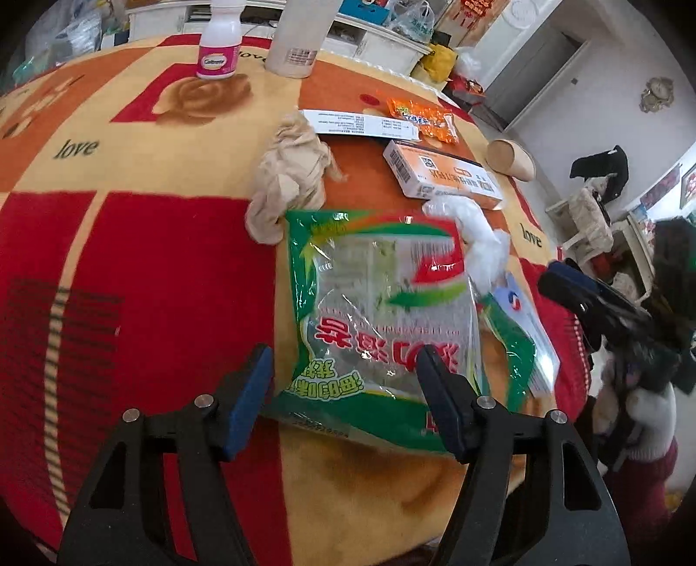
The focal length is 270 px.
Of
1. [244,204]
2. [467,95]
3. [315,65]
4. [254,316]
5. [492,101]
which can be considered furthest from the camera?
[492,101]

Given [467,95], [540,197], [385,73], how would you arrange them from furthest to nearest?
1. [540,197]
2. [467,95]
3. [385,73]

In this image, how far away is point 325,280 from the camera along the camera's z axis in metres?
0.131

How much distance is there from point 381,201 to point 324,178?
4.8 cm

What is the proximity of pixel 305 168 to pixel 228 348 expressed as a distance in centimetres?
10.7

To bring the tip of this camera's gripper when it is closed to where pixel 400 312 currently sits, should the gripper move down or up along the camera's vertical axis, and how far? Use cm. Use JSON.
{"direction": "up", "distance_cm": 2.2}

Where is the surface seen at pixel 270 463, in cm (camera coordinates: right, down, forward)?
(-3.5, 8.3, 10.2)

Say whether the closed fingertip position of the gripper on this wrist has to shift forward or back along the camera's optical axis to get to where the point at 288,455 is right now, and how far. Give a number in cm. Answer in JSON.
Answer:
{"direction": "back", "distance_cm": 2.4}

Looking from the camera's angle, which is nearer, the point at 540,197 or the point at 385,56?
the point at 385,56

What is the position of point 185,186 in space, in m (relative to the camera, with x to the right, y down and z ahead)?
(-0.104, -0.064, 0.146)

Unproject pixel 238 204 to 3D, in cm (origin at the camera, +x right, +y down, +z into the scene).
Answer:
(-6.7, -5.0, 15.5)

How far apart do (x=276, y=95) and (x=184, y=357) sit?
262 millimetres

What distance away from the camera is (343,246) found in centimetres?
13.5

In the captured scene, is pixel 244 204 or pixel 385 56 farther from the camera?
pixel 385 56

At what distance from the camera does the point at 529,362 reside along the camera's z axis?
0.170 meters

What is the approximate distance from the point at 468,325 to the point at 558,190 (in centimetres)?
310.0

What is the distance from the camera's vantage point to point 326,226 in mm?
139

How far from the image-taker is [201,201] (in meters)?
0.146

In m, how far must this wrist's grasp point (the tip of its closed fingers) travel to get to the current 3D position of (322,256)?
0.050

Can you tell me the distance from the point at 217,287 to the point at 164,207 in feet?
0.223

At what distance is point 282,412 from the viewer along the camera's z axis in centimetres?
10.9

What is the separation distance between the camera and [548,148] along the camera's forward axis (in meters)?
2.081

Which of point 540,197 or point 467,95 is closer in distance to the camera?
point 467,95

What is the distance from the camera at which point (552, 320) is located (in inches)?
9.42

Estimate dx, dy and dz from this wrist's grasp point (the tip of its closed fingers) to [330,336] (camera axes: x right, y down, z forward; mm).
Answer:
(-6, -11, -10)

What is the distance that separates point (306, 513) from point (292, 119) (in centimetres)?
23.9

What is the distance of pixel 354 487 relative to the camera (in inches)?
4.30
